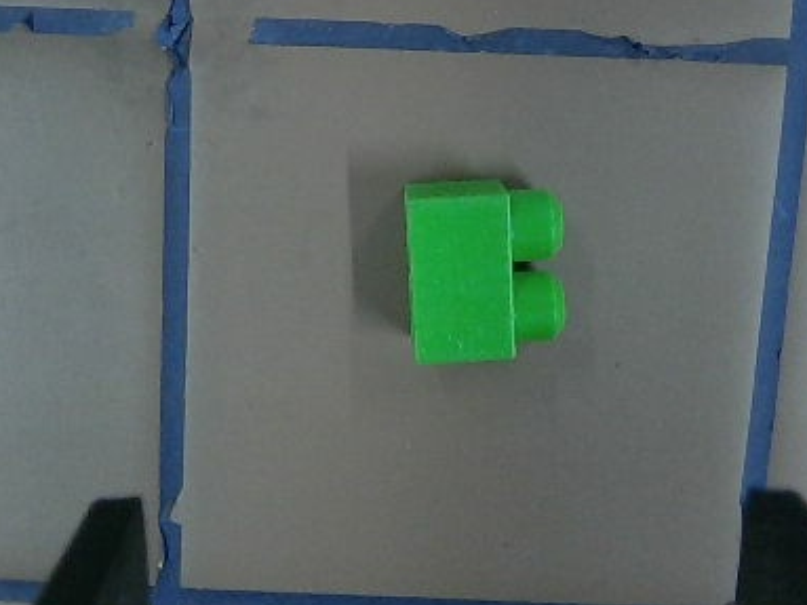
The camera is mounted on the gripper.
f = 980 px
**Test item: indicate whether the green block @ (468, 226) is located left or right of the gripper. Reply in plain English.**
To line up with the green block @ (468, 226), the gripper must shift right.

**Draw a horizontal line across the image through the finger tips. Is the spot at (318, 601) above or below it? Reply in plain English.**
In the image, the spot at (318, 601) is below the finger tips.

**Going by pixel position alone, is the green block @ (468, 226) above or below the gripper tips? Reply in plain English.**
In the frame, the green block @ (468, 226) is above the gripper tips.

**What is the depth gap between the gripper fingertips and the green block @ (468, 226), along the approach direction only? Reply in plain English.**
The remaining forward travel before the fingers are even with the green block @ (468, 226) is 19.5 centimetres.

